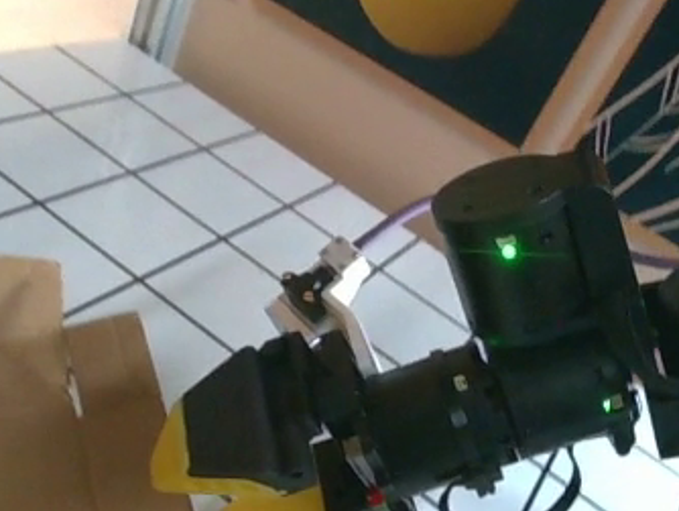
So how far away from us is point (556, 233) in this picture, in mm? 304 mm
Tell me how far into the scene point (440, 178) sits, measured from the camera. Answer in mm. 795 mm
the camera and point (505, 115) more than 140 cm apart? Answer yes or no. no
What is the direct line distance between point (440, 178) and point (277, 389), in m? 0.496 m
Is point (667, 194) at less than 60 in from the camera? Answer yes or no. yes
